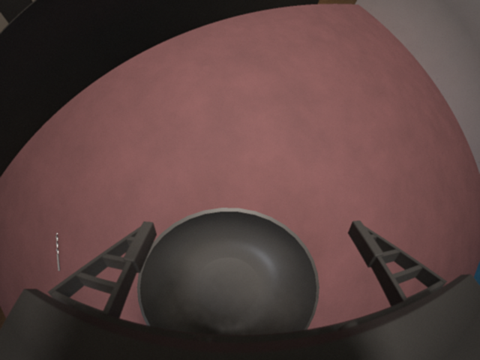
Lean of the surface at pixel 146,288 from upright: 24 degrees
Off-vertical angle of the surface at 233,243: 59 degrees
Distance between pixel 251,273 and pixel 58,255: 25.5 cm
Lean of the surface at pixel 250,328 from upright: 56 degrees
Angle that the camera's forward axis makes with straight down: 13 degrees
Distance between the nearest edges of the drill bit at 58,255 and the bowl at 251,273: 15.2 cm
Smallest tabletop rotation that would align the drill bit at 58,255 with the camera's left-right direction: 87 degrees
